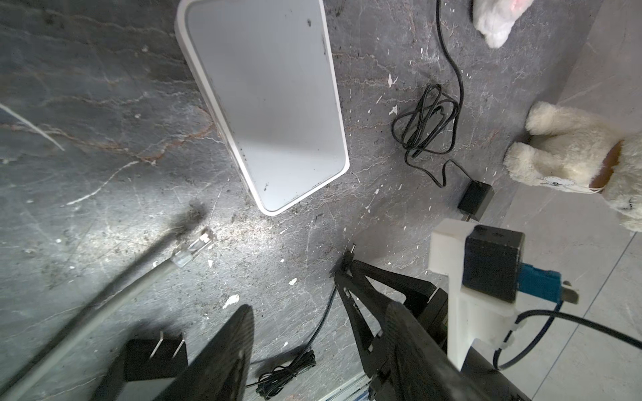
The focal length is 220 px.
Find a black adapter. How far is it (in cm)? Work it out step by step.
Position in the image: (475, 199)
Opposite edges: (467, 216), (484, 183)
Size in the image = √((484 − 467)² + (216 − 183)²) = 37 px
Actual size ≈ 5.3 cm
Depth = focal length × actual size / size in the image = 220 × 5.3 / 37 = 31.5 cm
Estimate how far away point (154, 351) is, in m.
0.139
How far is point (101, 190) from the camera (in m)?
0.107
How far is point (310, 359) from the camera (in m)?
0.242
